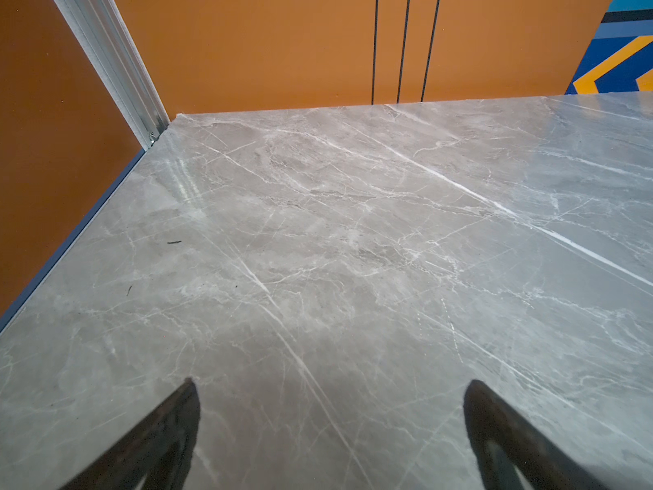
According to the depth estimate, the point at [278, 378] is 17cm from the camera.
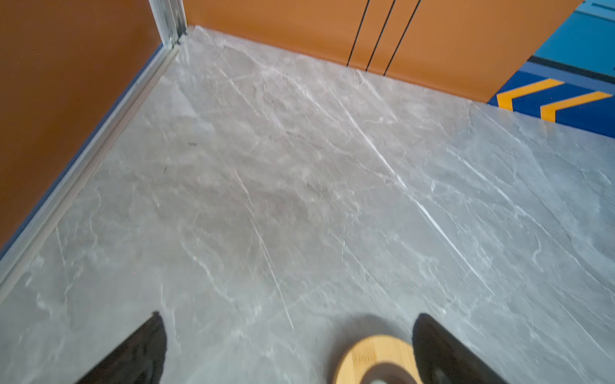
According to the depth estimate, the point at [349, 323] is 27cm from the camera.
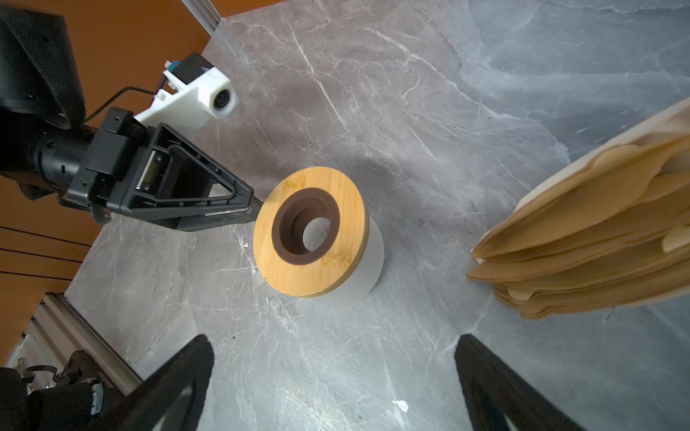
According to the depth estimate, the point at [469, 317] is 21cm from the camera.
